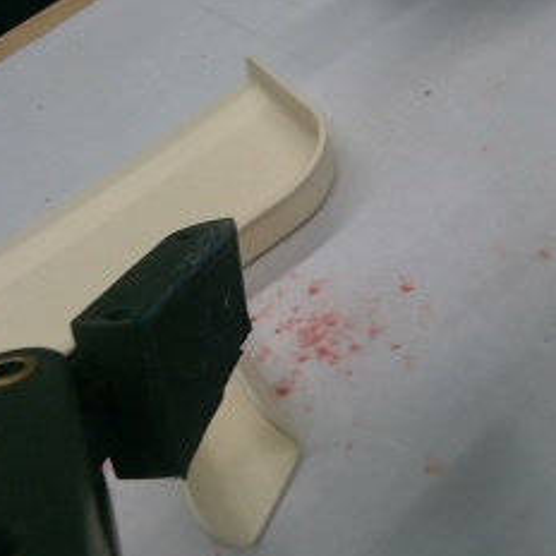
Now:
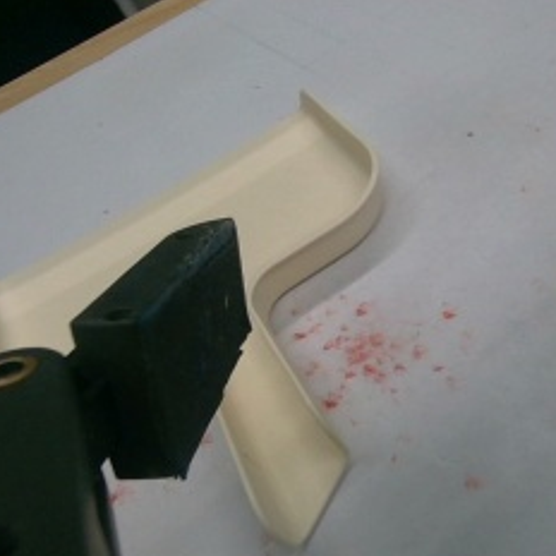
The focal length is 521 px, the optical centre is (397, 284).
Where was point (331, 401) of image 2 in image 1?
[284, 388]
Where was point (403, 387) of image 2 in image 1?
[359, 368]
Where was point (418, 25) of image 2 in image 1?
out of view
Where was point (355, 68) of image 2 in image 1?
[307, 29]
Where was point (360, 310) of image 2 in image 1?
[313, 288]
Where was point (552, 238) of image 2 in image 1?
[515, 199]
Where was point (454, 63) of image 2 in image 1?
[410, 18]
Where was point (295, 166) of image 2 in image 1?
[244, 138]
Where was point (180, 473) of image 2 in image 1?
on the gripper
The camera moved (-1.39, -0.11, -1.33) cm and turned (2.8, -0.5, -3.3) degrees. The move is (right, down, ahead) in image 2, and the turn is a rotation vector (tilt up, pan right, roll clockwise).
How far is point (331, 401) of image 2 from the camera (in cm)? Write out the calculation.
Match in image 1: (284, 388)
Lens distortion: small
Corrected for the turn = (284, 388) rotated by (-2.8, 0.5, 3.3) degrees = (281, 408)
Parallax in x = 281 - 331 = -50 px
Pixels from centre = 281 - 397 = -116 px
Depth = (focal length * move right - pixels from centre * move ahead) / parallax = (521 * (-1.39) - (-116) * (-1.33)) / (-50) = (-724.19 - 154.28) / (-50) = -878.47 / (-50) = 17.6 cm
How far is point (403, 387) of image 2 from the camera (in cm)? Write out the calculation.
Match in image 1: (359, 368)
Lens distortion: small
Corrected for the turn = (359, 368) rotated by (-2.8, 0.5, 3.3) degrees = (358, 392)
Parallax in x = 358 - 403 = -45 px
Pixels from centre = 358 - 397 = -39 px
Depth = (focal length * move right - pixels from centre * move ahead) / parallax = (521 * (-1.39) - (-39) * (-1.33)) / (-45) = (-724.19 - 51.87) / (-45) = -776.06 / (-45) = 17.2 cm
